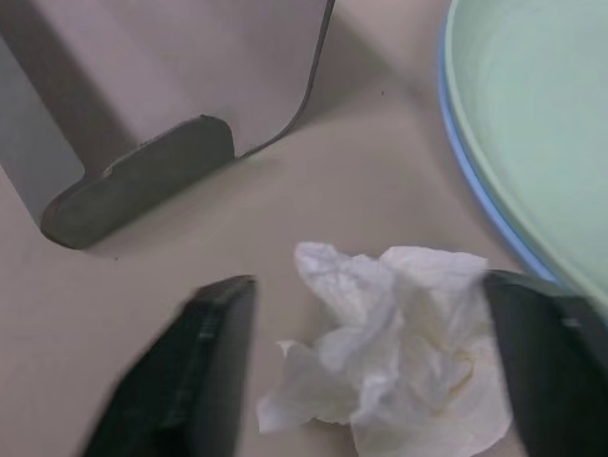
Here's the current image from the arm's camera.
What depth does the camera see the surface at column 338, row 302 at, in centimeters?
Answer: 10.4
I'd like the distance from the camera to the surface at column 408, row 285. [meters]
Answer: 0.101
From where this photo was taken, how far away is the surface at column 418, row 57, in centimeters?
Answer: 15.3
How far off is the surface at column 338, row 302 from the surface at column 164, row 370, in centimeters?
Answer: 4.6
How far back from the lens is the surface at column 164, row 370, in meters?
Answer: 0.067
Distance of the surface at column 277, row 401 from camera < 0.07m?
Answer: No
